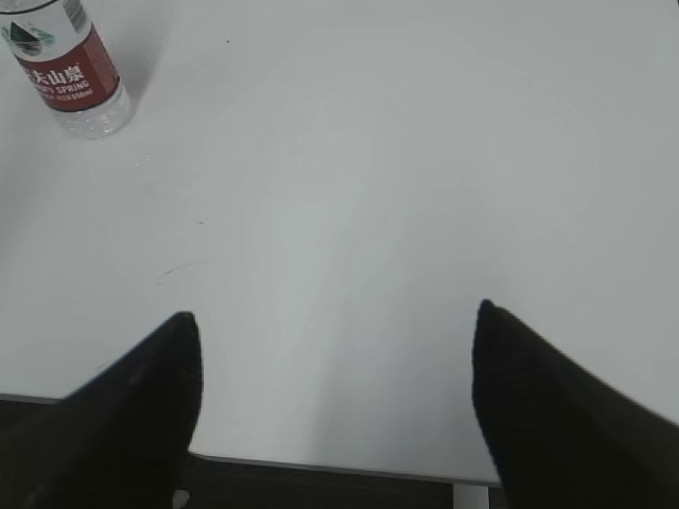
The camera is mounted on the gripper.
Q: How much depth separates the spot at 80,49 from the spot at 336,27? No need to be exact.
A: 14cm.
Q: Estimate the camera's range to the spot at 514,252. No need to be exact.
A: 37cm.
Q: between the spot at 201,53 and the spot at 45,206 which is further from camera
A: The spot at 201,53.
Q: Depth-wise, the spot at 297,153 or the spot at 118,370: which comes first?
A: The spot at 118,370.
Q: Tell me how far it is between the spot at 118,370 and the spot at 201,53. No need to be exact.
A: 48cm.
